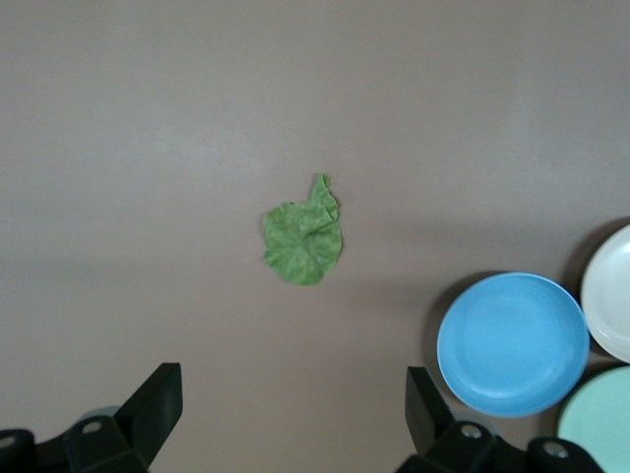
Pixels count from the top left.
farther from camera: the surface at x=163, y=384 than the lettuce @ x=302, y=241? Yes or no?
no
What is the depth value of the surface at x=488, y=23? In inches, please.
The depth is 18.6 in.
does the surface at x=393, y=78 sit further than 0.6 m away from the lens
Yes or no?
no
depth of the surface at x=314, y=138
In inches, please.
That's 19.4 in.
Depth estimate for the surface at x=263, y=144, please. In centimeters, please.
It's roughly 49.5 cm from the lens.
